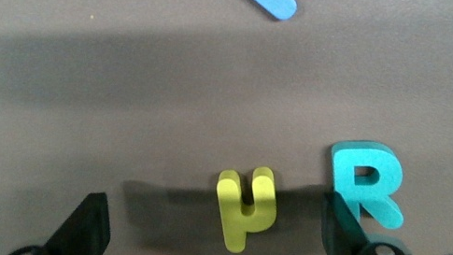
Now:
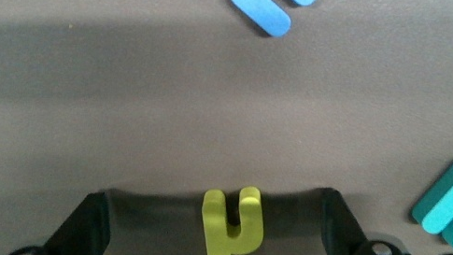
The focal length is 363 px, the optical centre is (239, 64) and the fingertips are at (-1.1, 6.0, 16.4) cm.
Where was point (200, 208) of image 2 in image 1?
[215, 188]
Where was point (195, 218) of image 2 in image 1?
[211, 198]
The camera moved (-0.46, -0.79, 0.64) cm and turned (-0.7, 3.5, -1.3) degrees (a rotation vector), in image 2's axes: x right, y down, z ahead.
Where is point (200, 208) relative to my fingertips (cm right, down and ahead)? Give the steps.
Match in image 1: (215, 188)
Lens distortion: small
Without the rotation = (215, 188) rotated by (0.7, -3.5, 1.3) degrees = (190, 183)
Disparity in y = 183 - 208 = -25 px
Pixels from centre = 183 - 64 = 119 px
Depth = (focal length * move down - pixels from centre * move ahead) / disparity = (363 * (-0.79) - 119 * 0.64) / (-25) = (-286.77 - 76.16) / (-25) = -362.93 / (-25) = 14.5 cm
Right of the camera = (x - centre x) * depth / focal length = (200 - 239) * 14.5 / 363 = -1.6 cm
Down from the camera = (y - centre y) * depth / focal length = (208 - 64) * 14.5 / 363 = 5.8 cm
From the fingertips = (right, down, depth) - fingertips = (-1.6, 5.8, 14.5) - (-1.1, 6.0, 16.4) = (-0.5, -0.2, -1.9) cm
Would closing now pinch that exact spot? yes
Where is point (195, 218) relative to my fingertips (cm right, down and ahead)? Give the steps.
Match in image 1: (211, 198)
Lens distortion: small
Without the rotation = (211, 198) rotated by (0.7, -3.5, 1.3) degrees = (186, 193)
Disparity in y = 193 - 218 = -25 px
Pixels from centre = 193 - 64 = 129 px
Depth = (focal length * move down - pixels from centre * move ahead) / disparity = (363 * (-0.79) - 129 * 0.64) / (-25) = (-286.77 - 82.56) / (-25) = -369.33 / (-25) = 14.8 cm
Right of the camera = (x - centre x) * depth / focal length = (195 - 239) * 14.8 / 363 = -1.8 cm
Down from the camera = (y - centre y) * depth / focal length = (218 - 64) * 14.8 / 363 = 6.3 cm
From the fingertips = (right, down, depth) - fingertips = (-1.8, 6.3, 14.8) - (-1.1, 6.0, 16.4) = (-0.7, 0.3, -1.6) cm
Would closing now pinch that exact spot? yes
